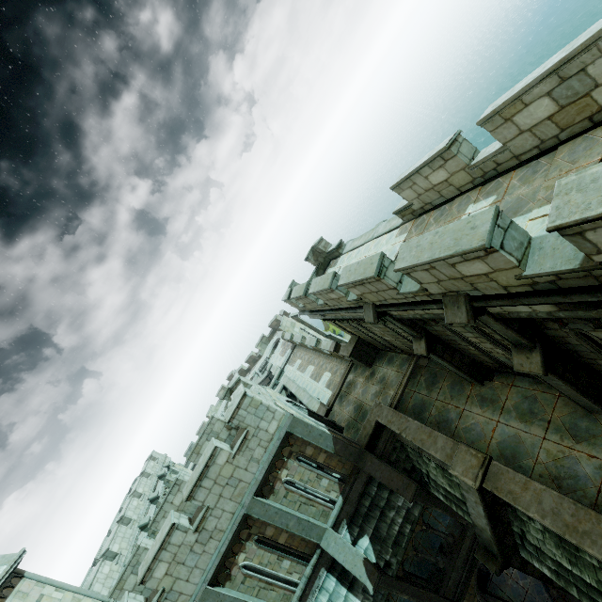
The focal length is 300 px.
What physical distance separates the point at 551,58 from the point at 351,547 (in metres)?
14.9

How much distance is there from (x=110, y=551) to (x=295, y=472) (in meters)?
15.3

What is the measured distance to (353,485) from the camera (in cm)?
1227

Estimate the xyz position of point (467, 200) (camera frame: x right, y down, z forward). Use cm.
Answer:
(426, -257, 772)

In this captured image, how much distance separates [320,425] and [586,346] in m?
9.19

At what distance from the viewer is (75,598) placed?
14.6m

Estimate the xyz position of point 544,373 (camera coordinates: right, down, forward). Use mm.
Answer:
(4904, 1470, 6070)

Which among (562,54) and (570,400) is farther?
(570,400)

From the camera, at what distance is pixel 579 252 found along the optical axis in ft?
12.2

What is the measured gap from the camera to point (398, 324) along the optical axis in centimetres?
952

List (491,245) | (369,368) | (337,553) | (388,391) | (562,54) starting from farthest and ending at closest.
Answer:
(369,368), (388,391), (337,553), (562,54), (491,245)

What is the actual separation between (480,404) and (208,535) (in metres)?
10.3

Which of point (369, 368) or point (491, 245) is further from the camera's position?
point (369, 368)

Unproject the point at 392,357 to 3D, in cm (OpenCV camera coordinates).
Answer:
(464, 288, 1522)

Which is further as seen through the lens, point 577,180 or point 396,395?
point 396,395

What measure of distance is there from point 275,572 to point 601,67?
53.5ft

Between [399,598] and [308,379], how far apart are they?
13.2 m

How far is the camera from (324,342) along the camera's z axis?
1988cm

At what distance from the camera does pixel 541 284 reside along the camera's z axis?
4371mm

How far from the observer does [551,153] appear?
594cm

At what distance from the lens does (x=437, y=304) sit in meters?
6.48

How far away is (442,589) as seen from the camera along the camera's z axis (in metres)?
11.6

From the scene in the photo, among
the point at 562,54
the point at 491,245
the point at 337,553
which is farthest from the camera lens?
the point at 337,553
